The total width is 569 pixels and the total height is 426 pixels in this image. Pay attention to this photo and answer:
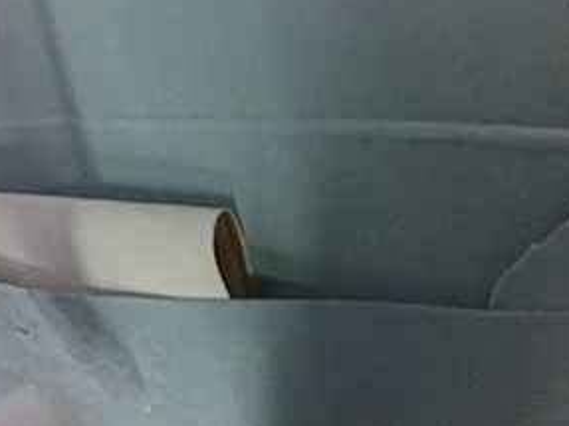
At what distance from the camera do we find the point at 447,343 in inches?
2.72

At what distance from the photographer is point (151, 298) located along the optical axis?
0.319 feet

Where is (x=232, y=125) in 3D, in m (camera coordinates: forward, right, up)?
(0.080, -0.006, 0.010)

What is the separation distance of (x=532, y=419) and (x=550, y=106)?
3.2 centimetres

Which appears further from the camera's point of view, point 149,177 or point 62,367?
point 62,367

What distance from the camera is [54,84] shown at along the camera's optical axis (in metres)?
0.102

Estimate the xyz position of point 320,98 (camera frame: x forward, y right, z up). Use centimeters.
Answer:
(7.0, 0.4, 1.2)

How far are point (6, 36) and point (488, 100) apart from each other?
0.085m

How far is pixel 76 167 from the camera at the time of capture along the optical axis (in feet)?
0.347

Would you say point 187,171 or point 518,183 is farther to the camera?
point 187,171

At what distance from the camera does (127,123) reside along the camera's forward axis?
9.3cm

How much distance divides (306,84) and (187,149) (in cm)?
2.2

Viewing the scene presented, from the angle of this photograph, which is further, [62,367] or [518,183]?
[62,367]

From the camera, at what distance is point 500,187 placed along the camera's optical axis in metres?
0.060

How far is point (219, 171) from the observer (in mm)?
84

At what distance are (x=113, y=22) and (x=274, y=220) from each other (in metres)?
0.036

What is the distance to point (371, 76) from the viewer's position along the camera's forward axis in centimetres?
6.5

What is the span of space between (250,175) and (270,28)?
18 millimetres

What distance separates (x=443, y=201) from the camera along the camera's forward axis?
6.4 centimetres

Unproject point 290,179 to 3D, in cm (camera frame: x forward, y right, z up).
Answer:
(7.6, 0.1, 0.4)

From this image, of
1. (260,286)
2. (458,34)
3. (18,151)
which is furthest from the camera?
(18,151)

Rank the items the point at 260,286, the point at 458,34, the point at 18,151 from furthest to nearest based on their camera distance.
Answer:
the point at 18,151, the point at 260,286, the point at 458,34
